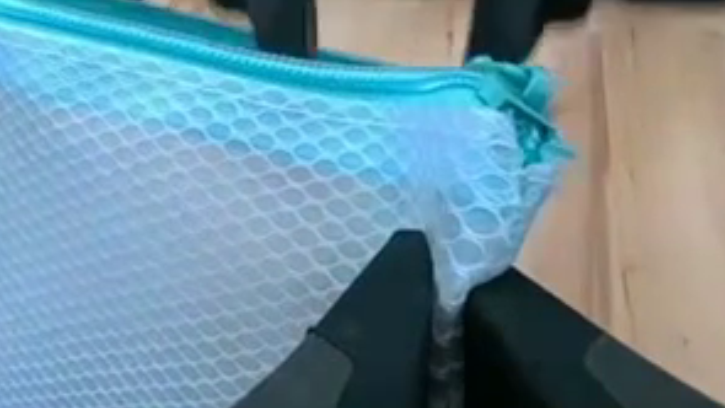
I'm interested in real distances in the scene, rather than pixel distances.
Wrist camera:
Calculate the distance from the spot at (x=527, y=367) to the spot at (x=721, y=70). approximately 45.3 cm
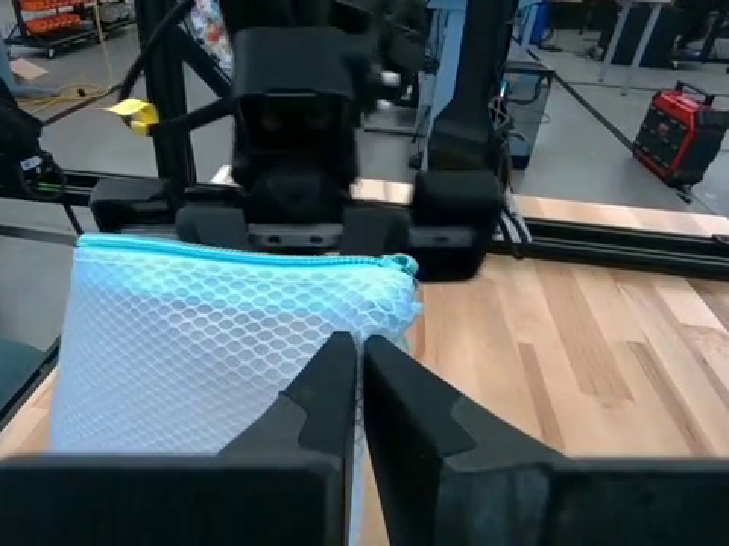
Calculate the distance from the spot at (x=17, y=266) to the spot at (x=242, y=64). approximately 168.5 cm
